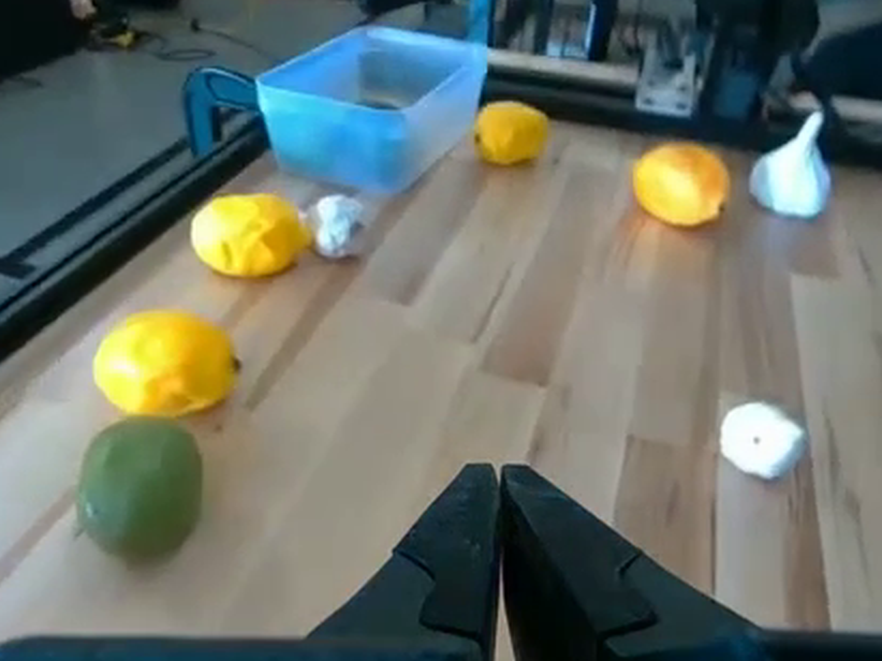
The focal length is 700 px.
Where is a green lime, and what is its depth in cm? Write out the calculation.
Location: (142, 460)
Opposite edges: (140, 417), (140, 559)
Apparent span = 559 - 417 = 142 px
Real span ≈ 5.6 cm
Distance from the camera = focal length × real span / apparent span = 700 × 5.6 / 142 = 27.6 cm
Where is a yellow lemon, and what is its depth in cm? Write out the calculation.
Location: (166, 359)
Opposite edges: (95, 363), (234, 363)
Apparent span = 234 - 95 = 139 px
Real span ≈ 6.2 cm
Distance from the camera = focal length × real span / apparent span = 700 × 6.2 / 139 = 31.2 cm
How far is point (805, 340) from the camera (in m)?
0.406
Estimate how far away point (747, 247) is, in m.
0.484
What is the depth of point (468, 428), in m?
0.342
